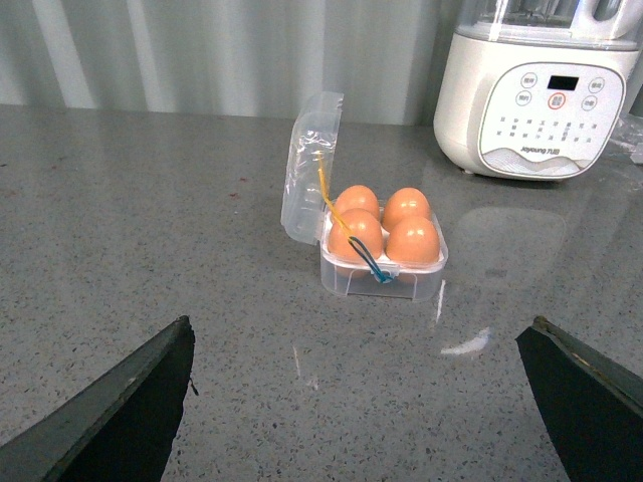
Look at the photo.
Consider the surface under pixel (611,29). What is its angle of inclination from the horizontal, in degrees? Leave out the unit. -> 67
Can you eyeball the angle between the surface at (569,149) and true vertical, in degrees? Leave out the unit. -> 0
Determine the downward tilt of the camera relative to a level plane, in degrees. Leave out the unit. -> 31
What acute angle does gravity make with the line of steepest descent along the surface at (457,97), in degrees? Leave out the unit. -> 1
